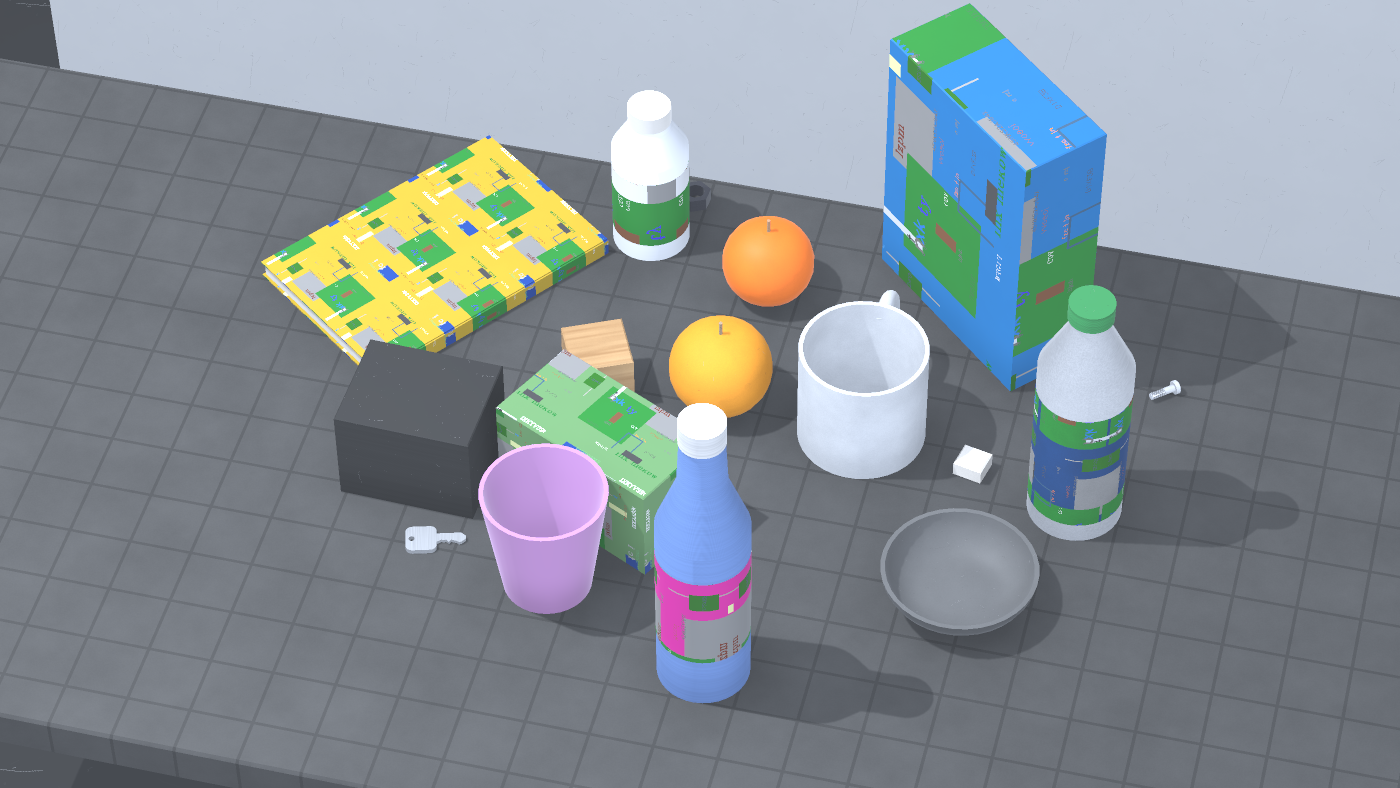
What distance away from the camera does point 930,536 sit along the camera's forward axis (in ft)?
9.037

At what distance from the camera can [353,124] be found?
3041 mm

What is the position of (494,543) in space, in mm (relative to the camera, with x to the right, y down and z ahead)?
(-131, 95, 2691)

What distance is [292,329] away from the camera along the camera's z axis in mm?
2902

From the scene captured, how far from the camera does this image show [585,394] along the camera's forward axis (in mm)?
2758

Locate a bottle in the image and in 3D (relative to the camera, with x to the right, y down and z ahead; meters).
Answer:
[1081, 421], at (0.242, 0.017, 2.685)

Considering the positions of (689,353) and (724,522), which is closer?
(724,522)

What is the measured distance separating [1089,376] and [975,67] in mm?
239

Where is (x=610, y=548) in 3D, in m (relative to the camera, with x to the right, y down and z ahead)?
(-0.058, 0.101, 2.760)

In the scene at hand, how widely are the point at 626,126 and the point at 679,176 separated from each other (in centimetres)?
5.1

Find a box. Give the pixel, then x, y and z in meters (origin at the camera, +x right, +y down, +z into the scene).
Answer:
(418, 428), at (-0.182, 0.022, 2.742)

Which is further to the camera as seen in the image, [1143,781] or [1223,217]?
[1223,217]

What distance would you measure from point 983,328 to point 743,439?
0.589 feet

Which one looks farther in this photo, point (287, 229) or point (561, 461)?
point (287, 229)

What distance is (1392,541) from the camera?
2768 mm

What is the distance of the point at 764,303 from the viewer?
9.490ft

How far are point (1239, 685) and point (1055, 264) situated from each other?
310mm

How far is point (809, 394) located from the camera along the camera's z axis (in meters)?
2.775

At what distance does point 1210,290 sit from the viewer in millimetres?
2924
